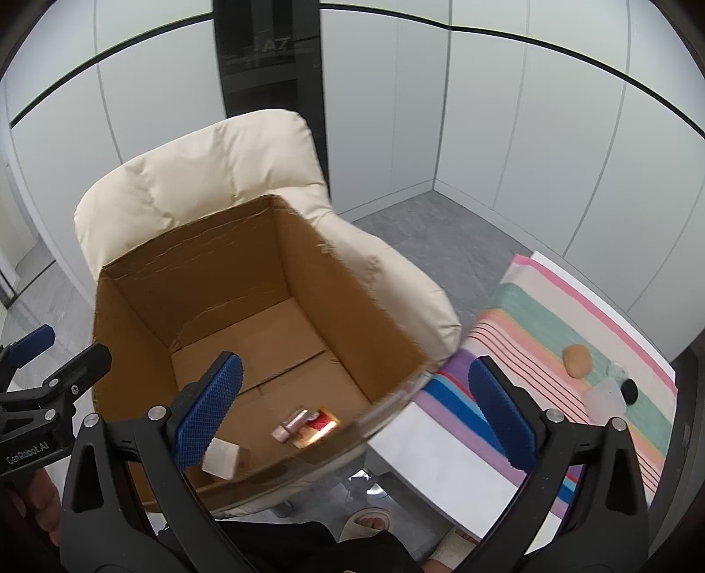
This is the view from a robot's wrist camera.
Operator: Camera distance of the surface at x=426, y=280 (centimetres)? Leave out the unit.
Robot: 37.6
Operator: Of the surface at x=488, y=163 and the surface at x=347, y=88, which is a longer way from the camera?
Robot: surface at x=488, y=163
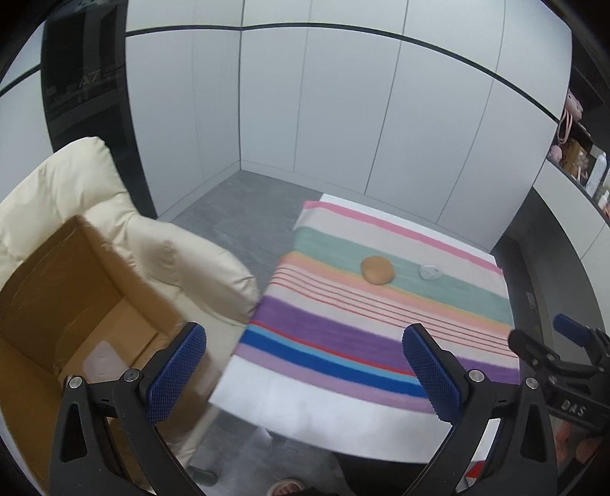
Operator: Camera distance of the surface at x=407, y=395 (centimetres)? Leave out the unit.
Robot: 28.4
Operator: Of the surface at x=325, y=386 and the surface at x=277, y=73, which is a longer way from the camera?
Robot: surface at x=277, y=73
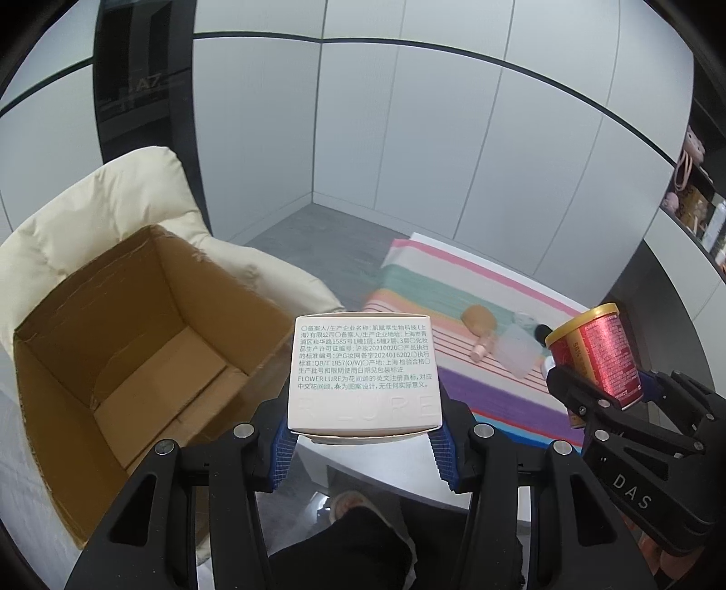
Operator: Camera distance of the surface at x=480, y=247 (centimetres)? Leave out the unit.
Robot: 132.6
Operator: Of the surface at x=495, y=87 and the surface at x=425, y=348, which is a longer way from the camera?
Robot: surface at x=495, y=87
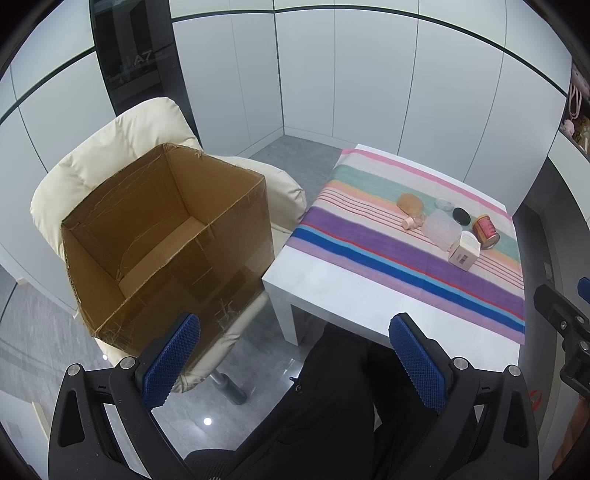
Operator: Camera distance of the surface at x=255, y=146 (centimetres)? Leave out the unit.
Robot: 148.1
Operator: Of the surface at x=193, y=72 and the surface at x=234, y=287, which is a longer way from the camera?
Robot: surface at x=193, y=72
